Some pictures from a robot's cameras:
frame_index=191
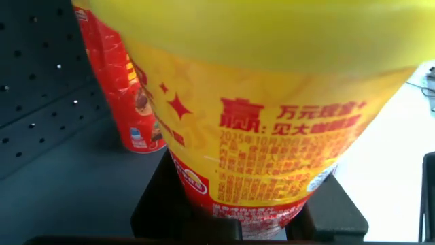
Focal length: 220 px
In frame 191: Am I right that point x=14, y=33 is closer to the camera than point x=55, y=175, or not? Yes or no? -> yes
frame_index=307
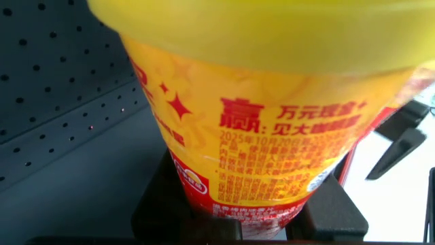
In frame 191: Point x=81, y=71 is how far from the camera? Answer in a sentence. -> I'd say 0.265 meters.
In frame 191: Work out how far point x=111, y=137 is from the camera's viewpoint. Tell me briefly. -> Somewhere near 0.296 meters.
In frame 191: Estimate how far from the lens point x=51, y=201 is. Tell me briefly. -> Roughly 0.232 meters.
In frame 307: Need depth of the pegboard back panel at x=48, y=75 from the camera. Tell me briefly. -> About 0.224 meters from the camera.
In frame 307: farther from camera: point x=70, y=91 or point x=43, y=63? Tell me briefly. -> Point x=70, y=91.
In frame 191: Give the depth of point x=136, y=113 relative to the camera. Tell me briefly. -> 0.227 meters or so.
